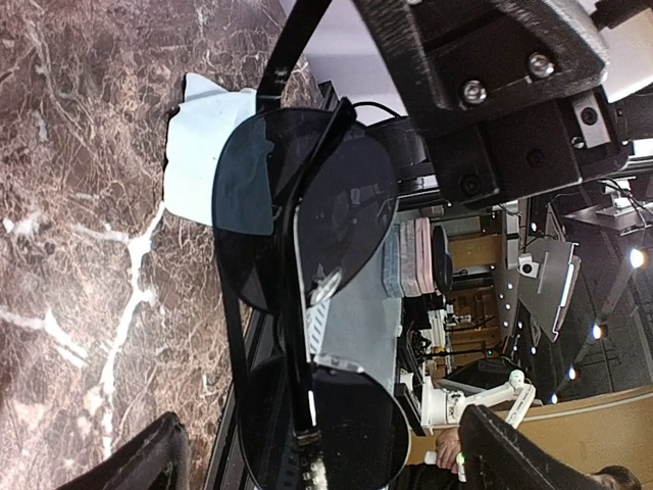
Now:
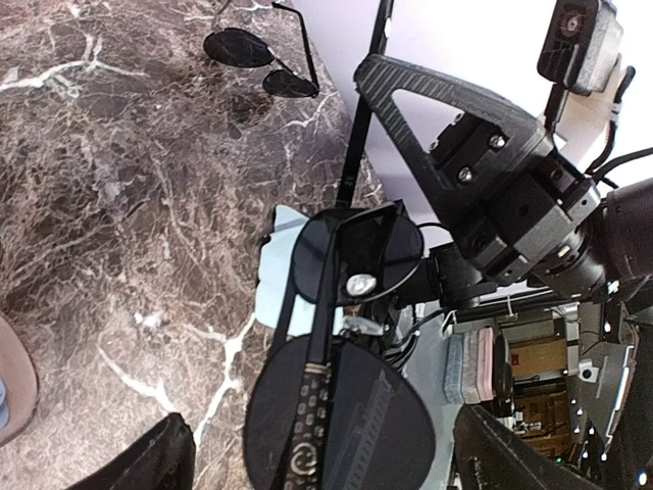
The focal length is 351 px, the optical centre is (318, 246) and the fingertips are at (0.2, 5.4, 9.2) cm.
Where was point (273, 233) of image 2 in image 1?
[183, 103]
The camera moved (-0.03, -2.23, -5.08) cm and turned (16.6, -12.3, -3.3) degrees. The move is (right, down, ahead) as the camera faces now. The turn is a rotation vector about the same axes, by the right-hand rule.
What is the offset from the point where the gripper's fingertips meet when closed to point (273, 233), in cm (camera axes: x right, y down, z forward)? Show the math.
Match in image 1: (183, 103)
Lens distortion: too large to triangulate
Estimated depth ≈ 29.5 cm
Right of the camera = (x - centre x) × depth / focal length = (273 - 318) × 29.5 / 351 = -3.8 cm
Down from the camera = (y - centre y) × depth / focal length = (233 - 246) × 29.5 / 351 = -1.1 cm
Offset = (right, down, depth) - fingertips = (-3.8, -1.1, 29.5) - (0.2, 5.4, 9.2) = (-4.0, -6.5, 20.3) cm
Is that point where the fingertips would close? no
